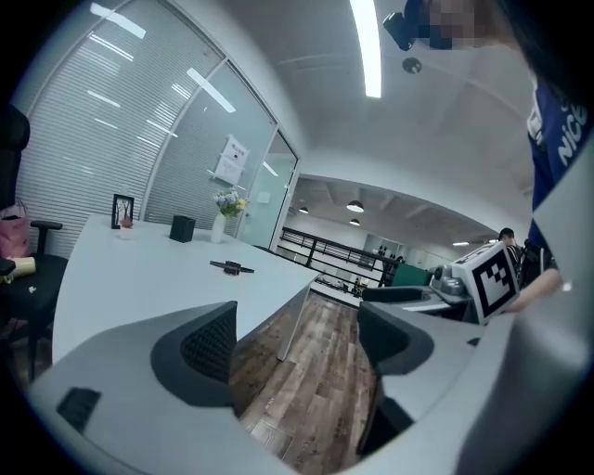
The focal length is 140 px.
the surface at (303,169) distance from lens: 2.59 m
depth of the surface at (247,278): 0.47 m
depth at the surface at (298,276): 0.68 m
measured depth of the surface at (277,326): 1.25 m
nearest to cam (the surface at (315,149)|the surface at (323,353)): the surface at (323,353)
